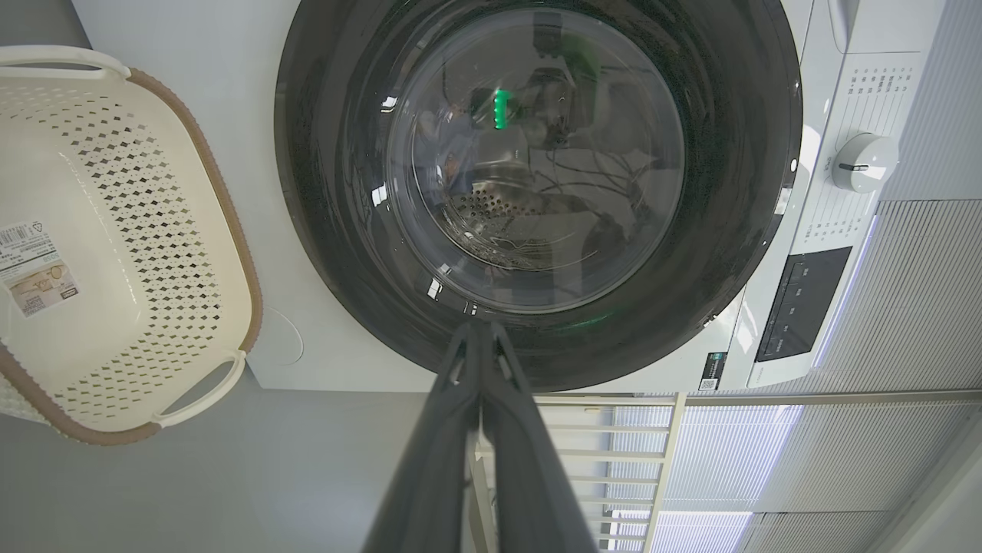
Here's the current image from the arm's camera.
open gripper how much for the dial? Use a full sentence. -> A gripper closing on the dial needs an opening of about 4.7 cm.
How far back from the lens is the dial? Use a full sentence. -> By my estimate, the dial is 29.3 cm from the camera.
